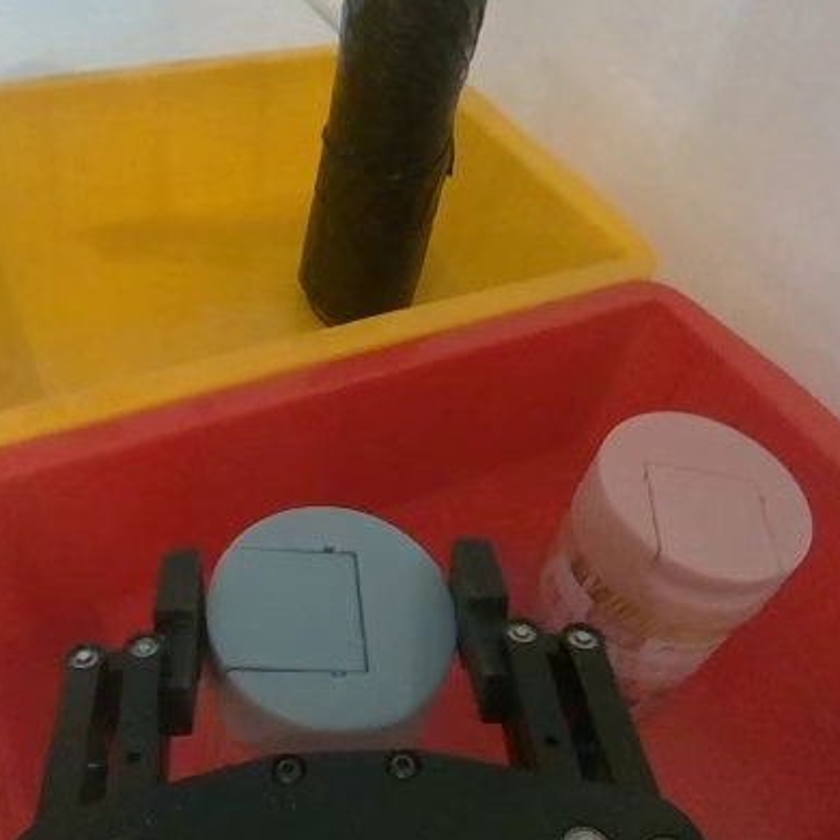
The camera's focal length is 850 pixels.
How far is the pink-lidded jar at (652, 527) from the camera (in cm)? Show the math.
Physical span ≈ 4.7 cm
Opposite edges: (590, 467), (746, 619)
Span in pixels = sqrt((746 - 590)^2 + (619 - 467)^2) = 218 px
Depth = focal length * physical span / span in pixels = 850 * 4.7 / 218 = 18.3 cm
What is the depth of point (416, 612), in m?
0.169
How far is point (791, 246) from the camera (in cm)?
29.4
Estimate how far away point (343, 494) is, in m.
0.259
